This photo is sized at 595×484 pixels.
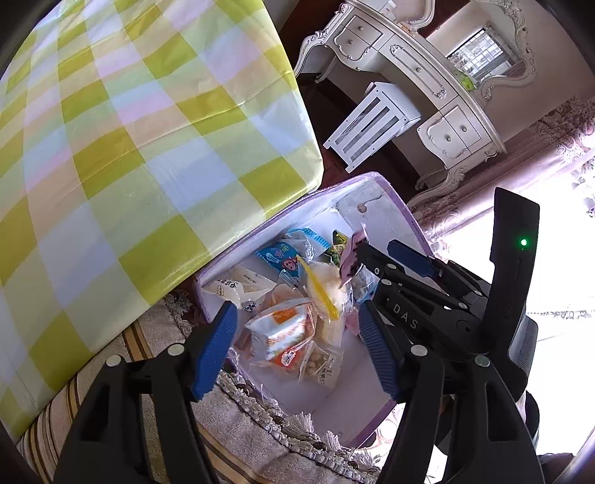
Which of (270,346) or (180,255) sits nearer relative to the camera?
(180,255)

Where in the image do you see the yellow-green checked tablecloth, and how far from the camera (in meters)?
(123,123), 0.139 meters

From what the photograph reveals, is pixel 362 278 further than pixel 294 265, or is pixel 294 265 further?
pixel 362 278

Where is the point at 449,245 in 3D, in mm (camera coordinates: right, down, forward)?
(866, -10, 1107)

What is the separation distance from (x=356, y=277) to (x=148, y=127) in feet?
1.09

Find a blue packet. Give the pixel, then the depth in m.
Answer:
(281, 257), 0.296 m

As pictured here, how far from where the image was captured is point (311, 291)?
27.4 centimetres

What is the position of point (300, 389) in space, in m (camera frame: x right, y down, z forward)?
(0.003, 0.197, 0.274)

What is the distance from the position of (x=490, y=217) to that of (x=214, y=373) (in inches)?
48.97

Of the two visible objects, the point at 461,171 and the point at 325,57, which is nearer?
the point at 461,171

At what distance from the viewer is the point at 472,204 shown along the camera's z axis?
33.41 inches

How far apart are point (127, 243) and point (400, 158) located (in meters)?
1.79

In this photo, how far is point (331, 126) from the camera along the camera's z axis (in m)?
1.34

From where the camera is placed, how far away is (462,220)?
922mm

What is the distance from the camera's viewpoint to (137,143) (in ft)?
0.47

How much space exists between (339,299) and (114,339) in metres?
0.23

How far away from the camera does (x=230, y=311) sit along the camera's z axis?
0.339ft

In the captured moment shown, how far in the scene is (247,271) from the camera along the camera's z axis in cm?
27.9

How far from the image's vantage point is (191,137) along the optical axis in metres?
0.17
